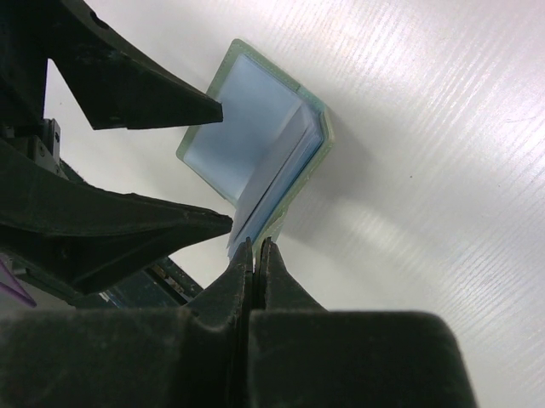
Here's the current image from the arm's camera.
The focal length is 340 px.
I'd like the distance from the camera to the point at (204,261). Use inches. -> 11 inches from the camera.
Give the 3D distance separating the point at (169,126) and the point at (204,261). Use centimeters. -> About 13 centimeters, straight-line.
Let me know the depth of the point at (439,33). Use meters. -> Somewhere near 0.18 meters.
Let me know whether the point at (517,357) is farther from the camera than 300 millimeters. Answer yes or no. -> No
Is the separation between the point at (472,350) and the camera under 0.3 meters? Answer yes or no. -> Yes
